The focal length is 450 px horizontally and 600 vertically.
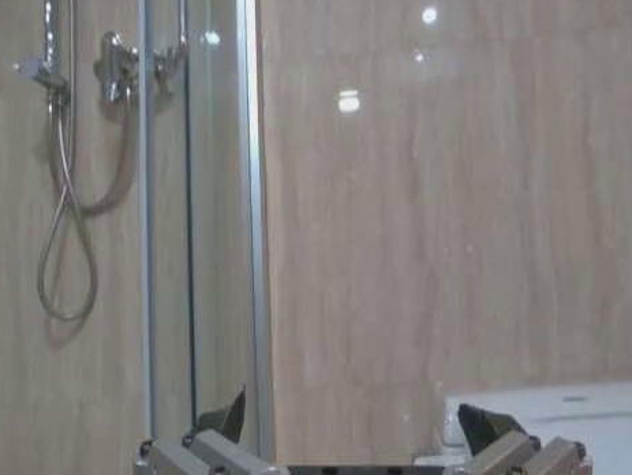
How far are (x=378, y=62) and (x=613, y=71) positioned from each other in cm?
54.3

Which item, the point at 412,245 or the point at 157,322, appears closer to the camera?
the point at 157,322

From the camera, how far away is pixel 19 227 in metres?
1.08

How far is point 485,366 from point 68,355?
945mm

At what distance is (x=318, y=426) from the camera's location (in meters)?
0.97

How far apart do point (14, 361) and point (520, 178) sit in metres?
1.21

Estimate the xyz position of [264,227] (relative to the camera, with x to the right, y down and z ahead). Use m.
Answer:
(-0.121, -0.016, 1.049)

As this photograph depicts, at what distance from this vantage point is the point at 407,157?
1.03 meters

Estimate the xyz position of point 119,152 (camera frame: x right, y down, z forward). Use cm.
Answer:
(-46.2, -14.8, 107.6)

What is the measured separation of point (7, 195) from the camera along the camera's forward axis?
1.09 m

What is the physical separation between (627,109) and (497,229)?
14.43 inches

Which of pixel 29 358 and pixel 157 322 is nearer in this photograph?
pixel 157 322

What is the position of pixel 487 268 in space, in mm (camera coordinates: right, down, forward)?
(388, 53, 976)

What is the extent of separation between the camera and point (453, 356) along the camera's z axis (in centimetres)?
95.9

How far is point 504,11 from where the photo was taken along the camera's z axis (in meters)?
1.06

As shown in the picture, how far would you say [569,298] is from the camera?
94.8cm

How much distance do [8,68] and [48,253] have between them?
361 mm

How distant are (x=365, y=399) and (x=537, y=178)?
54.4 cm

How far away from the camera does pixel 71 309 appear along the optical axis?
1.04 meters

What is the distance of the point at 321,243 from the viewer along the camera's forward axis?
1031mm
